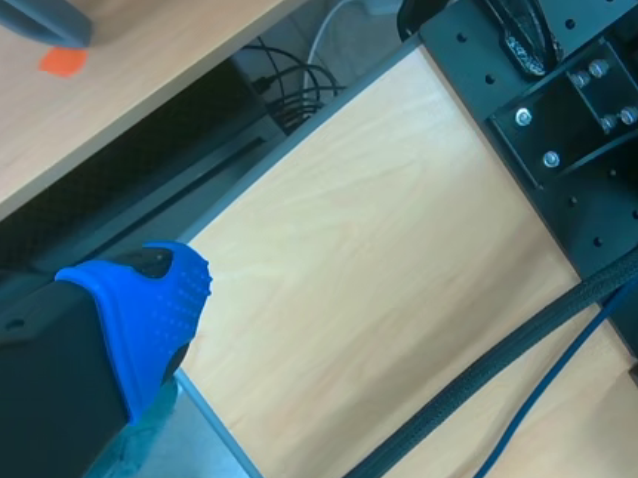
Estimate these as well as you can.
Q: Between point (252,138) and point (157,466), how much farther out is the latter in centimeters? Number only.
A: 48.4
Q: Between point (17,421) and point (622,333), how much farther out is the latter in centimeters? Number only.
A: 27.7
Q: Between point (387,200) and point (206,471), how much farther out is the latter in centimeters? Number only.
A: 70.8
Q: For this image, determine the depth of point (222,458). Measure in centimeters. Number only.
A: 106.0
